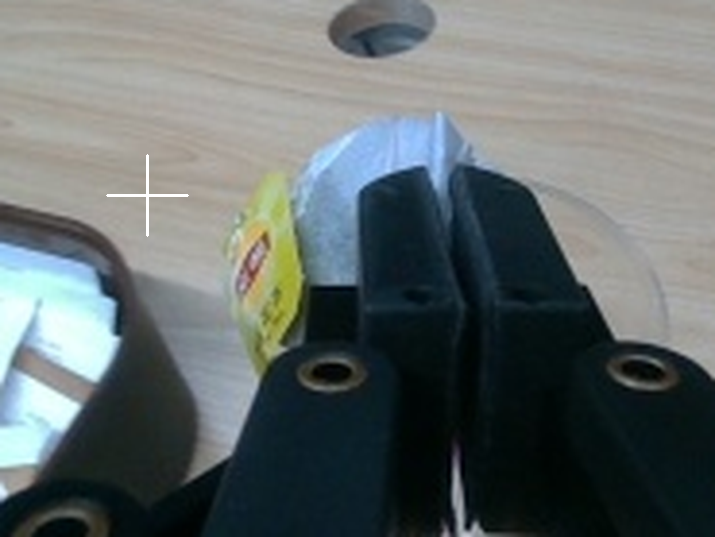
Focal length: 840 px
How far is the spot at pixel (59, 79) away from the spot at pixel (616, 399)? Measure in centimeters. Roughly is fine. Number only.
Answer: 38
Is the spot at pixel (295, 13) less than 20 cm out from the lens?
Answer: No
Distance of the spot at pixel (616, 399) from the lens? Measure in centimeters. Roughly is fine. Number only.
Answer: 7
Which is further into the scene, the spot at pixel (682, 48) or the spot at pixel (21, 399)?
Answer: spot at pixel (682, 48)
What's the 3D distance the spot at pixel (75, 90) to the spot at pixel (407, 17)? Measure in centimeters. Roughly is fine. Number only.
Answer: 16
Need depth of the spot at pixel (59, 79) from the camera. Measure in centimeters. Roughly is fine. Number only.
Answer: 39
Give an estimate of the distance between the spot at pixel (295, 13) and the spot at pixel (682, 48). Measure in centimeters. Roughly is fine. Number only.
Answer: 18
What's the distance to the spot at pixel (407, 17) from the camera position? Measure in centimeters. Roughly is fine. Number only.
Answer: 40
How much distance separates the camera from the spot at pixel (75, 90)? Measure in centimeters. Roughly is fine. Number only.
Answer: 38
